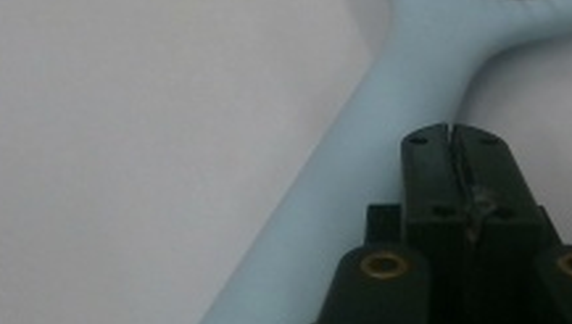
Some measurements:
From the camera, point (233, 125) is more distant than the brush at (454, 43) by 2.4 cm.
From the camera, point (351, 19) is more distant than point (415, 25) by 2.9 cm.
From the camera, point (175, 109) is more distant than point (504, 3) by 2.2 cm.
